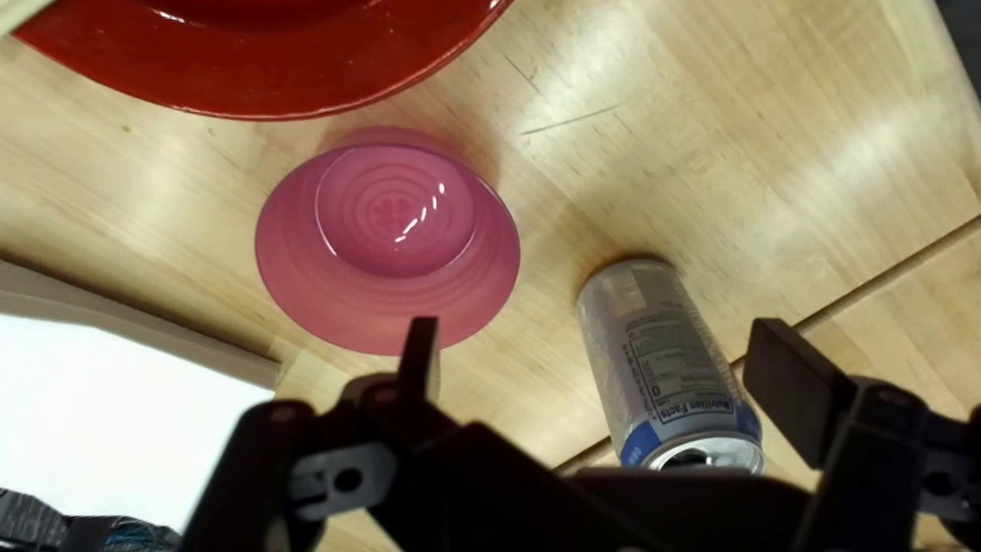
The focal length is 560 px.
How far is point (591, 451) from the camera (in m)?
0.43
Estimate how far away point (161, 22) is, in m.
0.21
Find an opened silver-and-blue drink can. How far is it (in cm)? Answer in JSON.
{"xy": [666, 361], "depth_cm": 25.6}
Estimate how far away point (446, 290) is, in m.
0.31
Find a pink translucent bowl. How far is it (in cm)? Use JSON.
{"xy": [390, 230], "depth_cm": 29.8}
